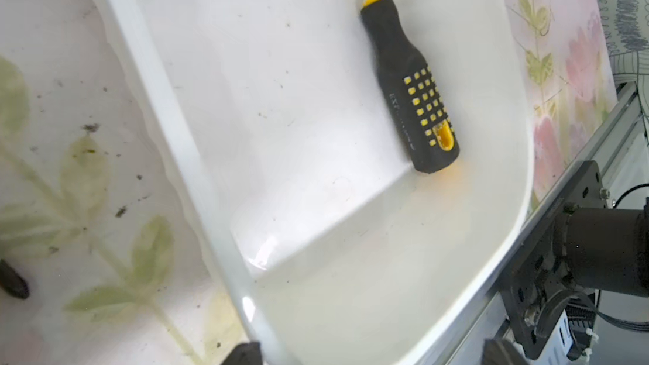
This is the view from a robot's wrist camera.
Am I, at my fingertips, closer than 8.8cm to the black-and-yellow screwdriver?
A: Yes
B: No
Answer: B
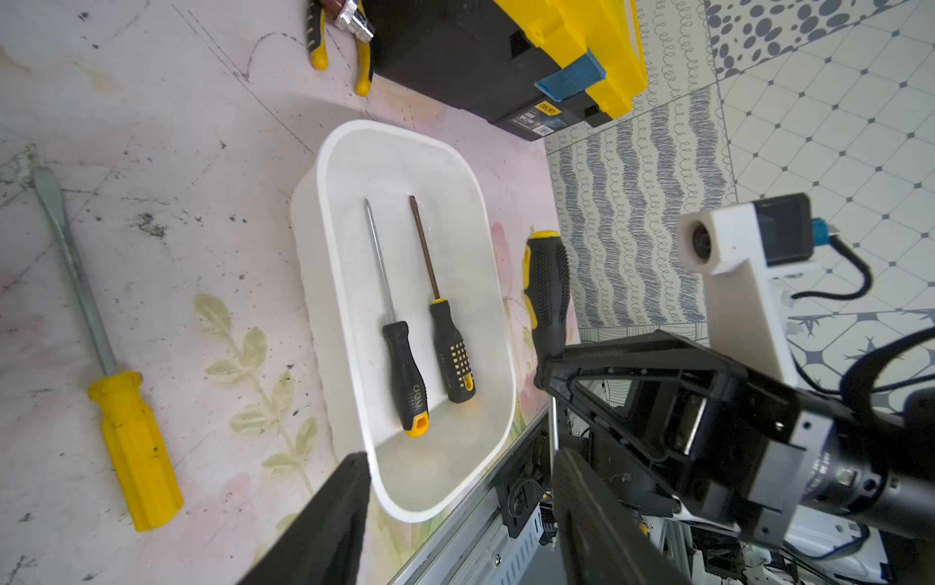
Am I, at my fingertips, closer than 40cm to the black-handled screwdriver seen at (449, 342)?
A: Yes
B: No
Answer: A
